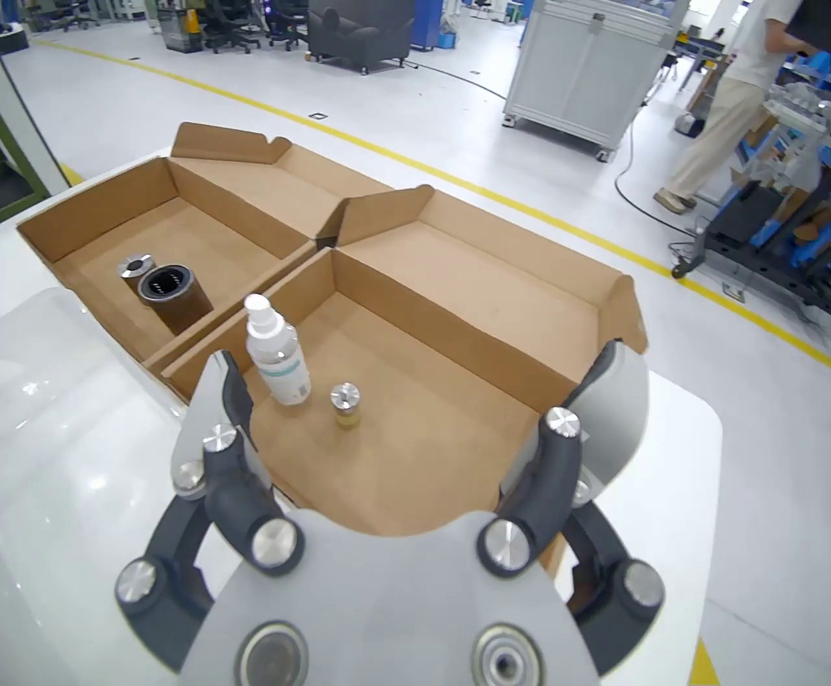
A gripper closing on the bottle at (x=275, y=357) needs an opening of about 3.8 cm.
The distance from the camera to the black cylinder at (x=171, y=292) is 29.8 cm.
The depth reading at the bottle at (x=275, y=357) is 24.3 cm.
